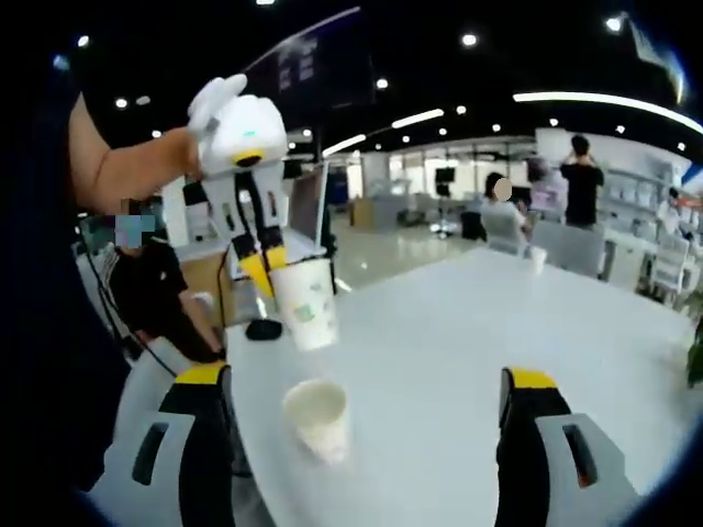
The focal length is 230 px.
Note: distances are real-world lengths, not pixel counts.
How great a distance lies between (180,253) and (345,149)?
4908 millimetres

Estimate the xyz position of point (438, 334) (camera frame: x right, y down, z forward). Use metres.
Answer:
(0.171, 0.152, 0.489)

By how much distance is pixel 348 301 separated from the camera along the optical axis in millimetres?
671

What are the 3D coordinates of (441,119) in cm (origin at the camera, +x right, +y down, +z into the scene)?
(187.0, -354.5, 453.8)

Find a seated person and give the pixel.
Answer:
(143, 296)

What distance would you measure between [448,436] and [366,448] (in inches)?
4.59

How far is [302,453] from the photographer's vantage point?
23.5 cm

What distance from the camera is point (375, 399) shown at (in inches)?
13.21

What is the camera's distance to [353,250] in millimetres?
4096

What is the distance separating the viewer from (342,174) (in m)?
5.415

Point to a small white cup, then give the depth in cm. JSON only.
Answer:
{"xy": [535, 259], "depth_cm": 74.9}

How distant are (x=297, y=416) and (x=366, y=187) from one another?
5.534m

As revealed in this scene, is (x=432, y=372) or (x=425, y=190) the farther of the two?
(x=425, y=190)

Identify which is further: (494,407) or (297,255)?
(297,255)

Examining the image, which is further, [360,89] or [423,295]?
[423,295]

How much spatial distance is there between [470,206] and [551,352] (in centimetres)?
461.7

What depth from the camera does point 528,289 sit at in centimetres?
63.7

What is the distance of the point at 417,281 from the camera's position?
0.771 m

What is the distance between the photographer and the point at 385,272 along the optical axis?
3.111 m
